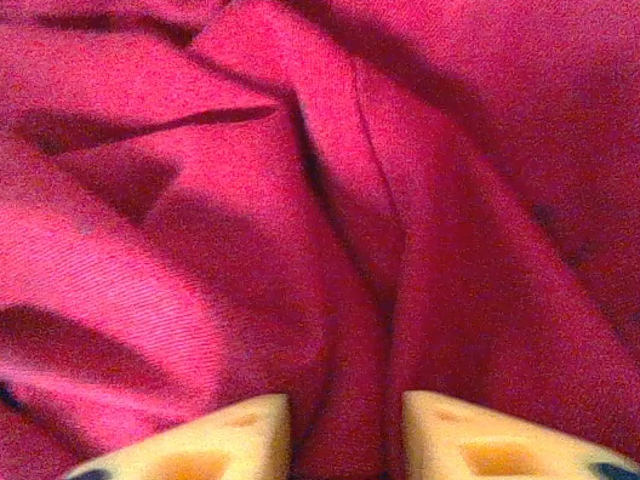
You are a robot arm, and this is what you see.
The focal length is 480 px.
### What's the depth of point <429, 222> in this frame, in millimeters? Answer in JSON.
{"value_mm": 96}

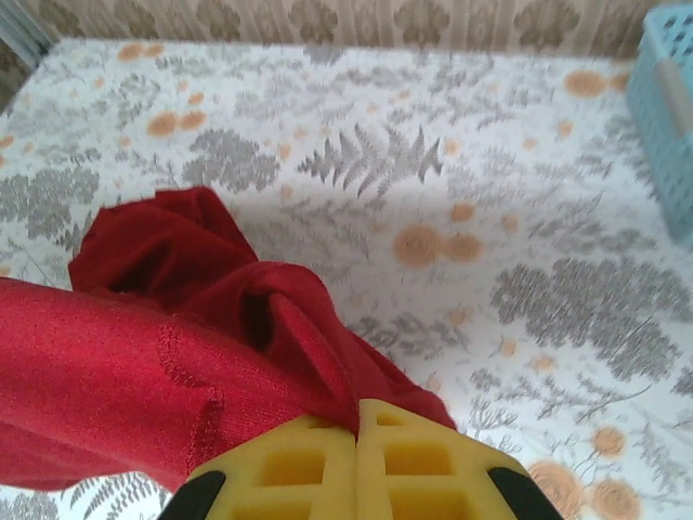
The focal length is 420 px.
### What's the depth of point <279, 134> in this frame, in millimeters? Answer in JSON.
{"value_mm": 492}

